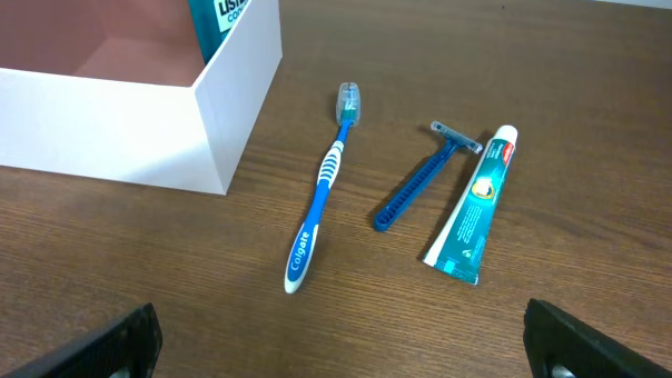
Q1. Which has the larger depth value, pixel column 132, row 342 or pixel column 31, row 262?
A1. The more distant is pixel column 31, row 262.

Q2. Pixel column 604, row 220 to pixel column 565, row 279, how far (mm)?
A2. Roughly 68mm in a straight line.

Q3. Estimate depth: pixel column 604, row 220. Measure in mm.
A3. Depth: 266mm.

Q4. What's the camera's distance to pixel column 565, row 279 (mm)?
A4. That's 234mm.

